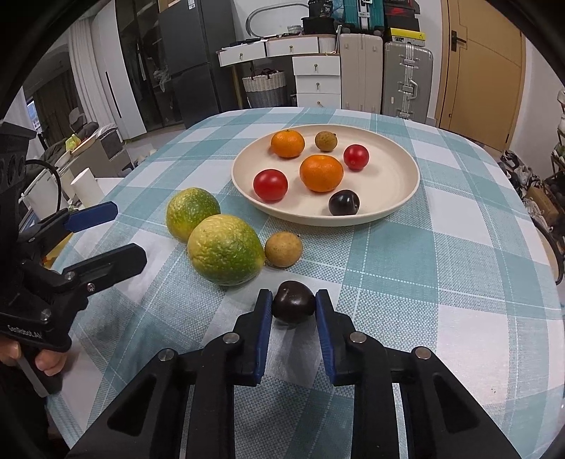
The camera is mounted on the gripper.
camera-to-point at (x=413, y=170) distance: 8 inches
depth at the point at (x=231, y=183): 10 inches
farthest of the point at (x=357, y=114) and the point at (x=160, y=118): the point at (x=160, y=118)
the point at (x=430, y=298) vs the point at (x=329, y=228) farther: the point at (x=329, y=228)
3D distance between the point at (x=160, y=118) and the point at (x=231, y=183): 110 inches
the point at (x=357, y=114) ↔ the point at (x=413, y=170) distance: 11 inches
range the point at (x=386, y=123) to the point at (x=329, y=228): 13 inches
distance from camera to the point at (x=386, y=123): 14 inches
